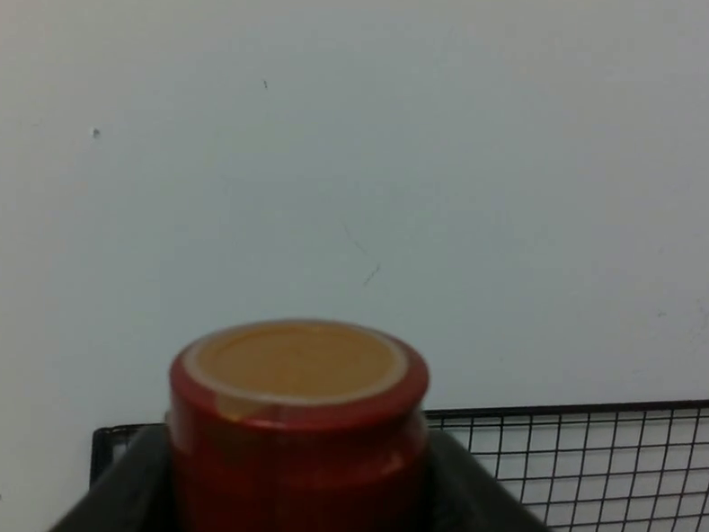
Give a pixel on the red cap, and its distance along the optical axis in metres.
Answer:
[298, 482], 0.088 metres

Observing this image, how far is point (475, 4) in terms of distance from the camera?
289 millimetres

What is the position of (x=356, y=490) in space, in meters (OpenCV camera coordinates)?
(0.000, 0.025, 0.090)

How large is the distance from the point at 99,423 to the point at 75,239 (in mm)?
75

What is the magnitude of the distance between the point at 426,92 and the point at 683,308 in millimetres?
146

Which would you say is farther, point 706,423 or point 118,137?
point 706,423

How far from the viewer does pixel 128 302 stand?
294 millimetres

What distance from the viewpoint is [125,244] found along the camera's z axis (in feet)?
0.94

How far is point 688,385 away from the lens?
0.37 meters

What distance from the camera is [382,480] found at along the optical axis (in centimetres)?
9.1

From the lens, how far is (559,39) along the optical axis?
0.984 ft

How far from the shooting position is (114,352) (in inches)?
11.77

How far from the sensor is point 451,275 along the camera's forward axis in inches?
12.64

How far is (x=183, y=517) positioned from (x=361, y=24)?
0.22 m

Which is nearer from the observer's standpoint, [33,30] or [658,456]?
[33,30]

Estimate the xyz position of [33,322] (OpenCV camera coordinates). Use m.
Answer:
(-0.117, 0.020, 0.287)

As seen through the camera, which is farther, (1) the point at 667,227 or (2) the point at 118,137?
(1) the point at 667,227

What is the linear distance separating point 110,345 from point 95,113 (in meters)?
0.09
